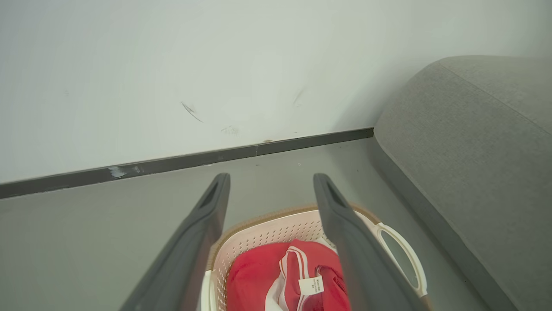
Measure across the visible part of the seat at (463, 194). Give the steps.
Actual size ≈ 44.3 cm
Edges: (463, 56), (463, 274)
Apparent size = 274 - 56 = 218 px
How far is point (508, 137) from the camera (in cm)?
30.8
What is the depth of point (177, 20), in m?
0.323
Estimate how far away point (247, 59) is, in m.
0.407
